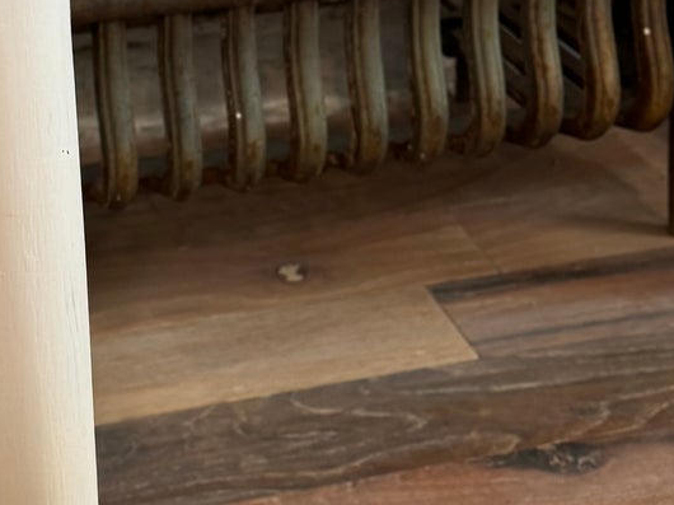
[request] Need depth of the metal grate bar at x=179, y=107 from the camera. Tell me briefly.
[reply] It's roughly 91.9 centimetres from the lens.
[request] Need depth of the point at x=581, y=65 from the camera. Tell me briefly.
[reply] It's roughly 97.5 centimetres from the lens.
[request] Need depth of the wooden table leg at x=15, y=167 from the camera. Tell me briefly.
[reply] It's roughly 58.3 centimetres from the lens.
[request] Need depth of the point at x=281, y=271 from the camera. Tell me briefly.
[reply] It's roughly 105.6 centimetres from the lens.
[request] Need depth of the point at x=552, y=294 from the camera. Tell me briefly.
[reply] It's roughly 103.9 centimetres from the lens.
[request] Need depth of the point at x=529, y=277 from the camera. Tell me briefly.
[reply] It's roughly 105.4 centimetres from the lens.
